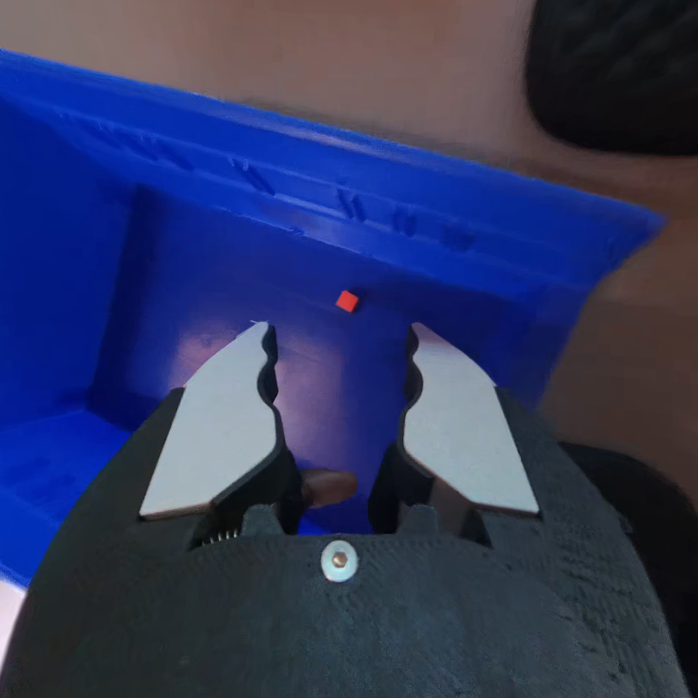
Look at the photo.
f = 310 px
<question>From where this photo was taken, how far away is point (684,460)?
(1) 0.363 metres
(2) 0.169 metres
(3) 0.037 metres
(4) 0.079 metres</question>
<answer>2</answer>
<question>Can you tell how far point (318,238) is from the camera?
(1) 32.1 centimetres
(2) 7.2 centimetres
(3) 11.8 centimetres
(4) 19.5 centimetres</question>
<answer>4</answer>
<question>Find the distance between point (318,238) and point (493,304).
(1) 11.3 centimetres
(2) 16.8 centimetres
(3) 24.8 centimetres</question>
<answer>1</answer>
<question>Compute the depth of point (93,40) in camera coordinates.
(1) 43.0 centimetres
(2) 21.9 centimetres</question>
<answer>2</answer>
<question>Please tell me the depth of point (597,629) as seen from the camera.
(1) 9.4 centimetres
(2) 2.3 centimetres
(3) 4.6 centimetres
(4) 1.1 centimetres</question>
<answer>3</answer>
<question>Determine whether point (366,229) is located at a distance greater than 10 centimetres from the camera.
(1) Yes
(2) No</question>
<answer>1</answer>
